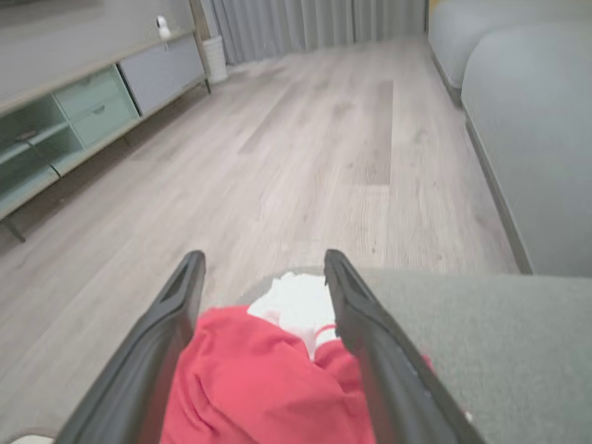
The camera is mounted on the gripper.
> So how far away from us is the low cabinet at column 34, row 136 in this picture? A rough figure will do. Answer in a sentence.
The range from the camera to the low cabinet at column 34, row 136 is 1.3 metres.
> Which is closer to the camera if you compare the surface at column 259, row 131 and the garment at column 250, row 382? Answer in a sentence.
The nearer to the camera, of the surface at column 259, row 131 and the garment at column 250, row 382, is the garment at column 250, row 382.
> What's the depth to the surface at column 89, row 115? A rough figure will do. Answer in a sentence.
The surface at column 89, row 115 sits 1.5 metres from the camera.
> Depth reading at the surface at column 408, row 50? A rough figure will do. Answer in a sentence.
The distance between the lens and the surface at column 408, row 50 is 2.5 metres.
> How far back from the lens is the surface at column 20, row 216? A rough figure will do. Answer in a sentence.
In camera coordinates, the surface at column 20, row 216 has a depth of 1.4 metres.
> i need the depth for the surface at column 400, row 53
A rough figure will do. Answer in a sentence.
The surface at column 400, row 53 sits 2.5 metres from the camera.
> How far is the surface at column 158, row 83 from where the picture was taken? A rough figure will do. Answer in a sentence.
From the lens, the surface at column 158, row 83 is about 1.9 metres away.
